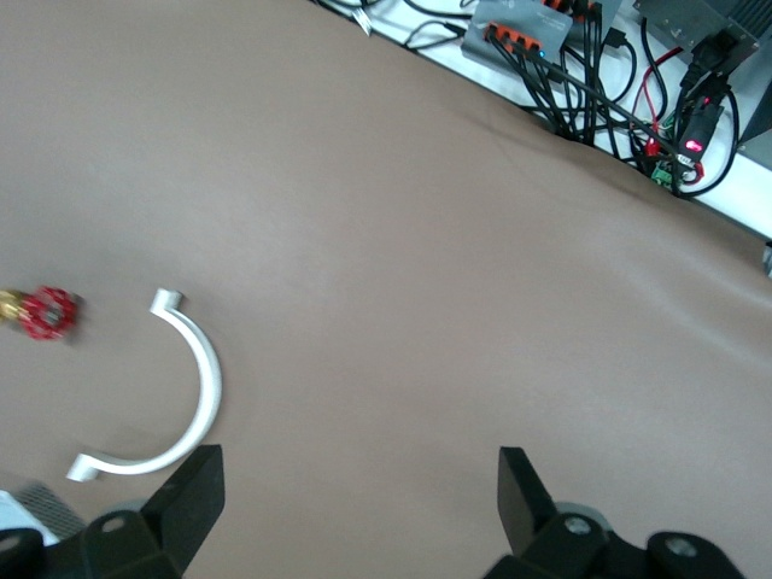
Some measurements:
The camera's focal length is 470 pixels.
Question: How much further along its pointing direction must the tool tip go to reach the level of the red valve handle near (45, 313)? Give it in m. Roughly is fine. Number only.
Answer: 0.27

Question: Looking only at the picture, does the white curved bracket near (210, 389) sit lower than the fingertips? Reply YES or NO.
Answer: NO.

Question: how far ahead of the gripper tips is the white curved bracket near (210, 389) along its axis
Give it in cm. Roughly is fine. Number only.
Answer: 28

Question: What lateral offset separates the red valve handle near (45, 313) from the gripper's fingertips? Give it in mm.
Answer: left 311

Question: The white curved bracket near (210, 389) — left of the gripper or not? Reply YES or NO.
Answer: YES.

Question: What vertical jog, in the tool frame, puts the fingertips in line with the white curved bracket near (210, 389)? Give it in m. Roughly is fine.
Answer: down 0.05

